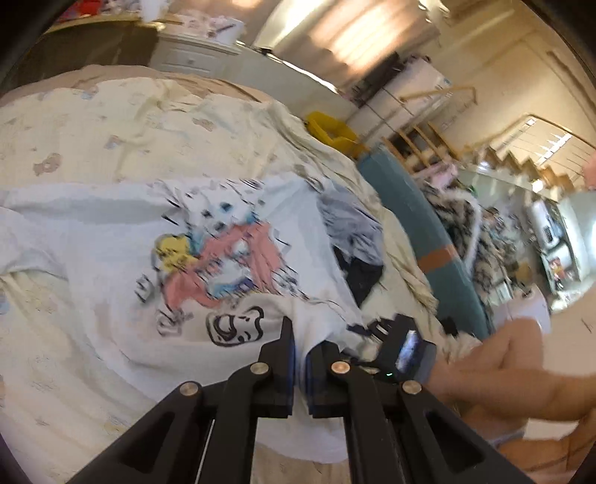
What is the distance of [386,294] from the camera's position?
0.634 metres

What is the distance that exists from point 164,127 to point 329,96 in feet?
7.413

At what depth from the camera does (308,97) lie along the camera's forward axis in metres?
1.894

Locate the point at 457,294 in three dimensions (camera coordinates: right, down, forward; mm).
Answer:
(554, 127, 662)

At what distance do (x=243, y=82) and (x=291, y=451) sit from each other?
2083 millimetres

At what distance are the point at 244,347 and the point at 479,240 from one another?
2.999 ft

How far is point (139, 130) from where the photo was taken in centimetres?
34.2

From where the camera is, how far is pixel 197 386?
0.065 m

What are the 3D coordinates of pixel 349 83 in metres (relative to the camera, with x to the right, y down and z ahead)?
(0.540, -1.966, 1.948)

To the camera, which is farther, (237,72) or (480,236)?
(237,72)

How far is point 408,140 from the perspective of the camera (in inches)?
79.81

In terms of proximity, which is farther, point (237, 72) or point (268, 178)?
point (237, 72)

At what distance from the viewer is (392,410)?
61 mm

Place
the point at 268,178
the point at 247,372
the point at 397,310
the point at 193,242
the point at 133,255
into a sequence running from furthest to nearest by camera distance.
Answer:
1. the point at 397,310
2. the point at 268,178
3. the point at 193,242
4. the point at 133,255
5. the point at 247,372

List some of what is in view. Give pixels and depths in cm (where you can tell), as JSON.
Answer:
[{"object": "white T-shirt", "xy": [111, 231], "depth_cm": 24.8}, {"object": "crumpled blue-grey garment", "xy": [350, 219], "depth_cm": 60.7}, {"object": "cream bedsheet", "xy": [111, 123]}]

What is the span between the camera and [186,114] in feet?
1.521

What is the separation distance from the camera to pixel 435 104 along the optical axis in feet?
5.849

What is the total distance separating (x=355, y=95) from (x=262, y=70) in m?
1.340
